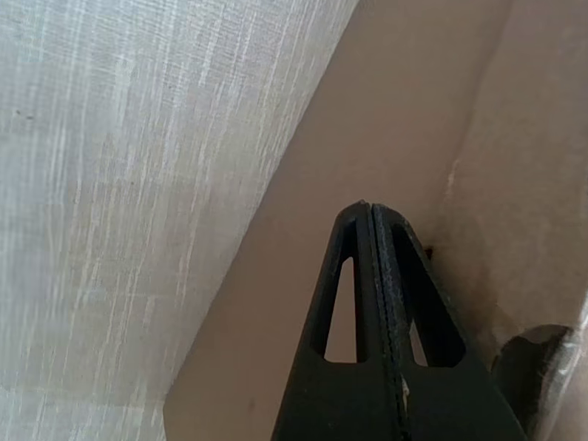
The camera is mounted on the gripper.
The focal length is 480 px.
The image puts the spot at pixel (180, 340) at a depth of nine inches.
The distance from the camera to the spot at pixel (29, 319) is eight inches.
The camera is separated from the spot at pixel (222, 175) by eight inches.
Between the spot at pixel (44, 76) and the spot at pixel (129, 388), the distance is six inches.
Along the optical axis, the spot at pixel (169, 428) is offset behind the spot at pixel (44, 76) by three inches.
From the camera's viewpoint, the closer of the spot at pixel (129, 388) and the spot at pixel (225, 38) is the spot at pixel (225, 38).
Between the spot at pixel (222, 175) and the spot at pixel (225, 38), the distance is two inches.
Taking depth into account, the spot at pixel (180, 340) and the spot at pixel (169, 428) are two inches apart.
